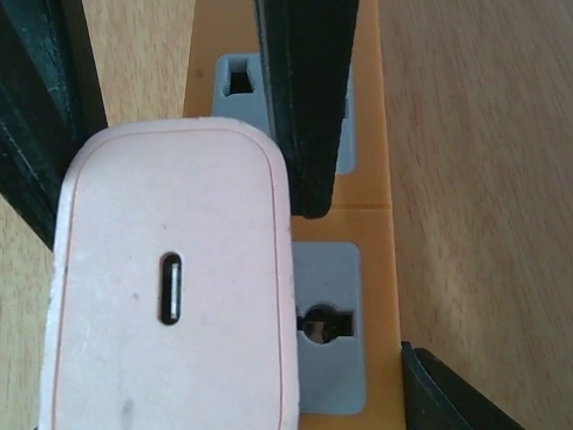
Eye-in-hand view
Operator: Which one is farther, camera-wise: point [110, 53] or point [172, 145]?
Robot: point [110, 53]
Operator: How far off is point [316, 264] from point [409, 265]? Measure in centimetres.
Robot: about 4.3cm
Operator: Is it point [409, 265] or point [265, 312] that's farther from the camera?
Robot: point [409, 265]
